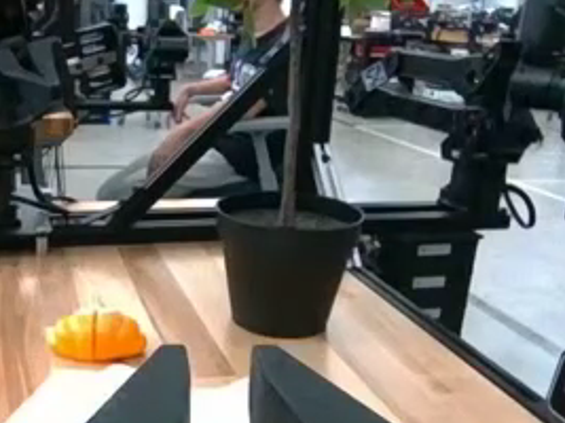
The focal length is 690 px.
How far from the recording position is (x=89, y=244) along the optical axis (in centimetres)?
73.7

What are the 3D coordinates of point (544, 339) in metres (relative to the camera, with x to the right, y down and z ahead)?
(0.952, 0.479, 2.691)

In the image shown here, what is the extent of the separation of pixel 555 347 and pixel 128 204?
2244mm

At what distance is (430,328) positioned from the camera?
23.75 inches

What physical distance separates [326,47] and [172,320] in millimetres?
278

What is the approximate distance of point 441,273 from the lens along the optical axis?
0.906 m

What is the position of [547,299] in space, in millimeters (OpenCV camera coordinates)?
(1096, 379, 3092)

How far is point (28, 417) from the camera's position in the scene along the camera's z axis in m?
0.366

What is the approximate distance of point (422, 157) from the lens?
4276 millimetres

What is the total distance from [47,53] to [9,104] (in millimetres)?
55

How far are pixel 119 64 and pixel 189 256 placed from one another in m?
0.233

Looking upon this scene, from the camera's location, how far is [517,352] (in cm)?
256.1

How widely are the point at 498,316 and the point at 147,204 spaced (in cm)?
237.0

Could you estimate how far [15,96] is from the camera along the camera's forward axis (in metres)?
0.540

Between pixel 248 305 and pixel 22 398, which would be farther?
pixel 248 305

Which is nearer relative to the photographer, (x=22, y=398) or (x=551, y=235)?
(x=22, y=398)

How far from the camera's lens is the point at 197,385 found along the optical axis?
0.470m

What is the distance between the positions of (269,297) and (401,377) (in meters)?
0.115

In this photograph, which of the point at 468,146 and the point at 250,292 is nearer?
the point at 250,292

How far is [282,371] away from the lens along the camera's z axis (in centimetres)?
9.5

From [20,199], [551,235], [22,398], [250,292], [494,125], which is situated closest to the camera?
[22,398]

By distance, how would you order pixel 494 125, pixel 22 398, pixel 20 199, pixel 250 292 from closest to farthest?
pixel 22 398
pixel 250 292
pixel 20 199
pixel 494 125

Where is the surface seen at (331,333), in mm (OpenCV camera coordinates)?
(38, 102, 583)
